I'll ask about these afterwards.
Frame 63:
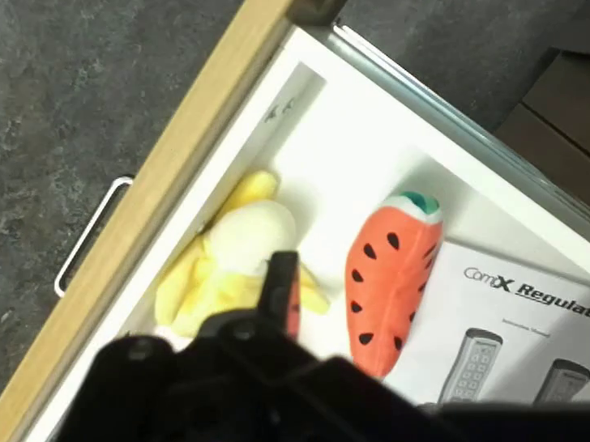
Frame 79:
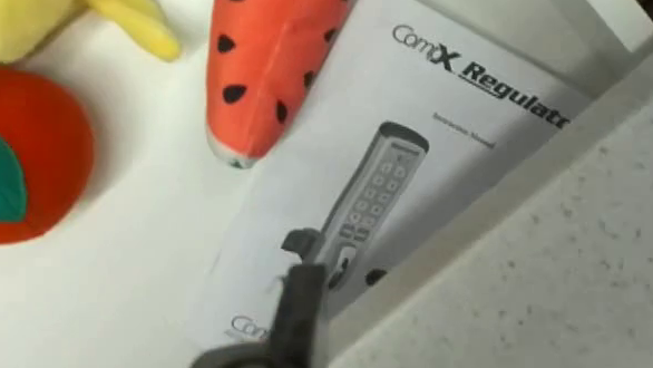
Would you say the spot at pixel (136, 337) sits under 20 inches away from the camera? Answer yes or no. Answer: Yes.
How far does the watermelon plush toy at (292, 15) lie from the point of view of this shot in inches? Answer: 13.1
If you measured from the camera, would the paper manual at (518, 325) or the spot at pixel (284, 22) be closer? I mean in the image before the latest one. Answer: spot at pixel (284, 22)
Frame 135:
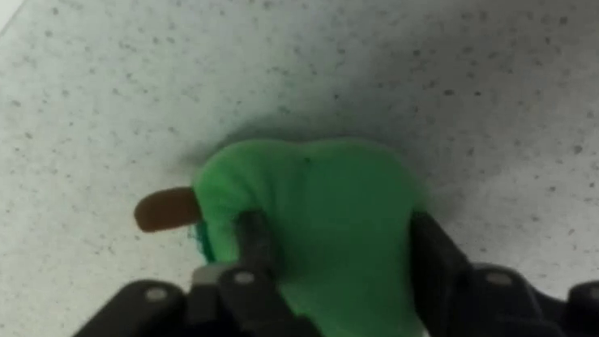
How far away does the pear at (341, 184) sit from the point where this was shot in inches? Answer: 6.6
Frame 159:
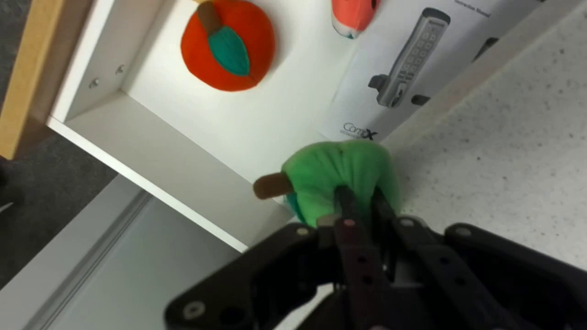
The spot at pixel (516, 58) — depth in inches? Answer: 6.5
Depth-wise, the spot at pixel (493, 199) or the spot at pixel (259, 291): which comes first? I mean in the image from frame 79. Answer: spot at pixel (493, 199)
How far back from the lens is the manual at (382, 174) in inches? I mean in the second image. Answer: 15.7
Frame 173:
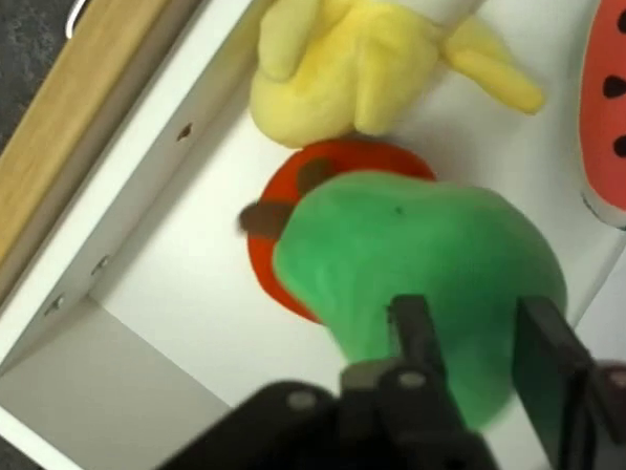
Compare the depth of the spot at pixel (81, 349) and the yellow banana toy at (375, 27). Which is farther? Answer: spot at pixel (81, 349)
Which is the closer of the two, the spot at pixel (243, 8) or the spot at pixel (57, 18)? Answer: spot at pixel (243, 8)
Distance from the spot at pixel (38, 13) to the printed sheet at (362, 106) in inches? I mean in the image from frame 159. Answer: 10.7
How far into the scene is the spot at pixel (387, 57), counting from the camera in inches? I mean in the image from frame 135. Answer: 6.8
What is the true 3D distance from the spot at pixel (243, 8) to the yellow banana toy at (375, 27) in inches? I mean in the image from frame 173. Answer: 2.1
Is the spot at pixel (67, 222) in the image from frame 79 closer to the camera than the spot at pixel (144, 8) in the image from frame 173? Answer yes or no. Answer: No.
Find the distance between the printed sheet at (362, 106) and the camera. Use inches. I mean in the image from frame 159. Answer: 13.7
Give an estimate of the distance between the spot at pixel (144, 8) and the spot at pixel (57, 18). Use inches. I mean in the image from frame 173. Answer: 39.2
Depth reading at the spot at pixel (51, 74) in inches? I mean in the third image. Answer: 6.8
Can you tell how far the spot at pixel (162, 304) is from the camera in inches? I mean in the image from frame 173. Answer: 15.9
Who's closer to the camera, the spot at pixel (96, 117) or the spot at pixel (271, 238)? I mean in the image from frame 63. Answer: spot at pixel (271, 238)
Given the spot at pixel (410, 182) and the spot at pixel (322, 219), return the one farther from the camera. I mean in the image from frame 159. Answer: spot at pixel (410, 182)
